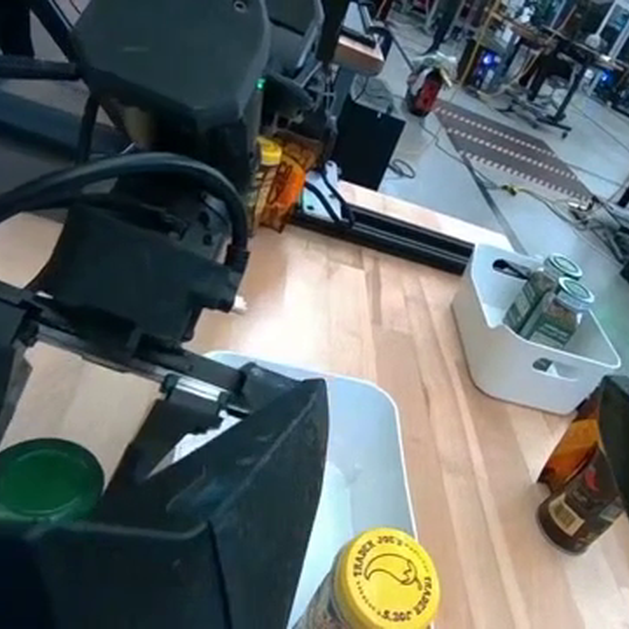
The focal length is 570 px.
Query: The yellow-lidded jar near [378, 593] won't move. To reach it, does the green-lidded jar near [41, 486] go up or down in the image?
(A) up
(B) down
Result: (B)
Query: Someone wants to drag the green-lidded jar near [41, 486] to the yellow-lidded jar near [378, 593]. Do they drag it right or left in the picture?
(A) right
(B) left
Result: (A)
